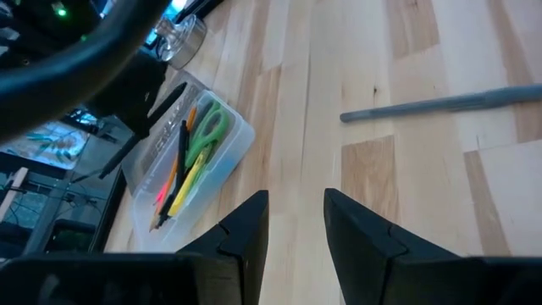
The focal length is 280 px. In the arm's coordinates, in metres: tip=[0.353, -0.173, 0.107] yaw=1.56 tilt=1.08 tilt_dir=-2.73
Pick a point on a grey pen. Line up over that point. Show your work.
Grey pen: pixel (500, 97)
Spot straight below the gripper: (393, 257)
Gap right in the image: about 0.094 m
Gap up in the image: about 0.086 m
Image right, in the arm's axes = (cos(yaw), sin(yaw)) = (cos(1.56), sin(1.56)) = (0.011, 1.000)
Image up, in the arm's axes = (-sin(yaw), cos(yaw)) = (-1.000, 0.011)
Move = gap right * image right + gap up * image up = 0.094 * (0.011, 1.000) + 0.086 * (-1.000, 0.011) = (-0.085, 0.095) m
New position = tip + move = (0.353, -0.173) + (-0.085, 0.095) = (0.268, -0.078) m
Distance to move = sqrt((-0.085)^2 + 0.095^2) = 0.127 m
Lined up before the move (within 0.02 m)? 0.127 >= 0.02, so no
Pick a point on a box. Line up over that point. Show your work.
Box: pixel (164, 240)
Spot straight below the gripper: (393, 257)
Gap right in the image: about -0.252 m
Gap up in the image: about 0.052 m
Image right, in the arm's axes = (cos(yaw), sin(yaw)) = (cos(1.56), sin(1.56)) = (0.011, 1.000)
Image up, in the arm's axes = (-sin(yaw), cos(yaw)) = (-1.000, 0.011)
Move = gap right * image right + gap up * image up = -0.252 * (0.011, 1.000) + 0.052 * (-1.000, 0.011) = (-0.055, -0.251) m
New position = tip + move = (0.353, -0.173) + (-0.055, -0.251) = (0.298, -0.424) m
Distance to move = sqrt((-0.055)^2 + (-0.251)^2) = 0.257 m
Lined up before the move (within 0.02 m)? 0.257 >= 0.02, so no
